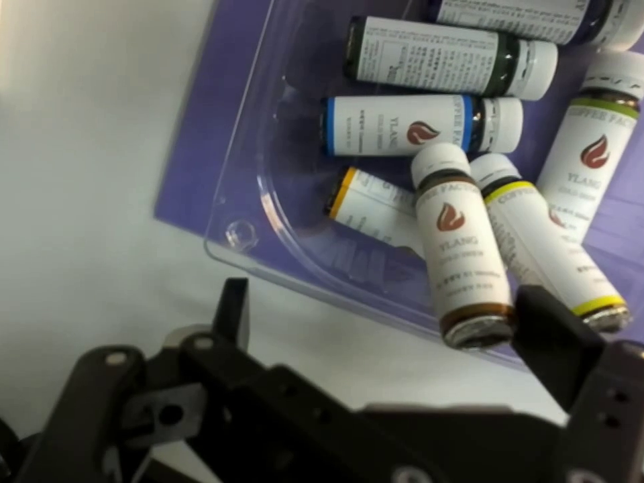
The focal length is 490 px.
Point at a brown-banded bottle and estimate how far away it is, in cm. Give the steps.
Pixel: (463, 248)
Edge pixels: (423, 253), (495, 238)
Size in pixels = √((495 - 423)² + (253 - 238)²) = 74 px
Actual size ≈ 2.4 cm
Distance = focal length × actual size / size in pixels = 490 × 2.4 / 74 = 15.9 cm
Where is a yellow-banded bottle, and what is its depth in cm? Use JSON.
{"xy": [570, 269], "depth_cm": 16.1}
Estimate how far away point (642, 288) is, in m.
0.210
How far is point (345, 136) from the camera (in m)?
0.197
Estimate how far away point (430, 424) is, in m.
0.092
